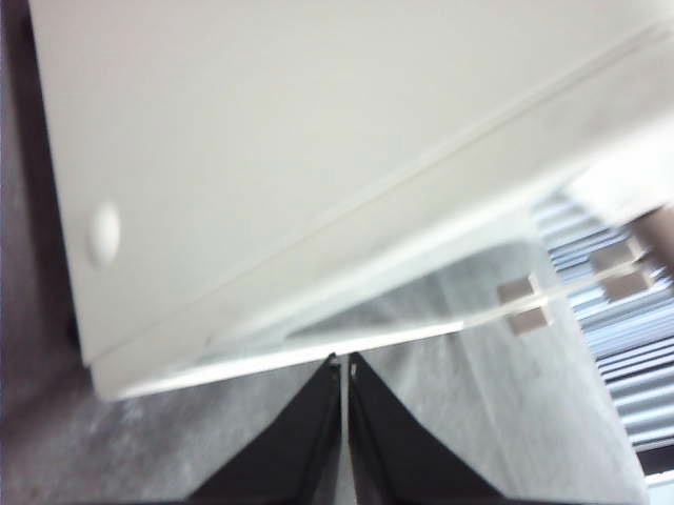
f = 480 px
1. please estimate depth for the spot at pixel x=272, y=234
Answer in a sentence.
It's roughly 4.2 in from the lens.
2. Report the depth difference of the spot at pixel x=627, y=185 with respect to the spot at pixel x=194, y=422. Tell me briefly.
Around -4.1 in, I think.
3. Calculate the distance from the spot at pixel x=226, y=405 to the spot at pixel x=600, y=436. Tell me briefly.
Best guess: 27.1 in.
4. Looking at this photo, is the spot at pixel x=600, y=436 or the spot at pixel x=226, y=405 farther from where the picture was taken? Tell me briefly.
Farther: the spot at pixel x=600, y=436
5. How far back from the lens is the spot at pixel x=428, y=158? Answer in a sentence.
It's 3.4 in away.
